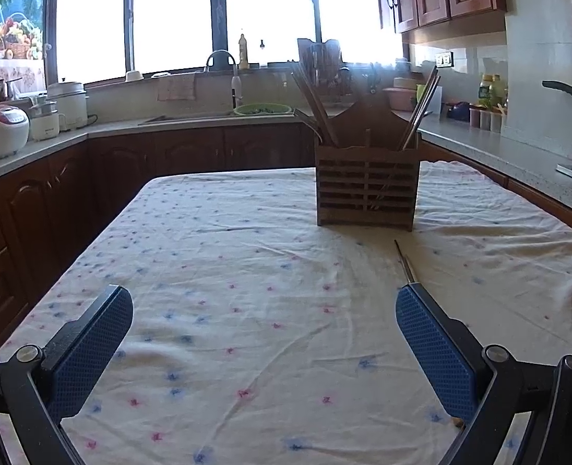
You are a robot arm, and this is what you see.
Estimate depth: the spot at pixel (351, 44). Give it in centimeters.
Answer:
Around 189.2 centimeters
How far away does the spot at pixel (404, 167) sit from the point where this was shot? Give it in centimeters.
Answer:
Around 40.4 centimeters
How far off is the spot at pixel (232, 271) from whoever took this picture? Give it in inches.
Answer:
Around 13.9 inches
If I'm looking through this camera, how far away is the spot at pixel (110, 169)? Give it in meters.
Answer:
Around 1.406 meters
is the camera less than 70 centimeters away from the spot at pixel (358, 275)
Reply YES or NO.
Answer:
YES
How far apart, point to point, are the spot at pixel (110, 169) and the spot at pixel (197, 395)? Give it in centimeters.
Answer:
Around 150.8 centimeters
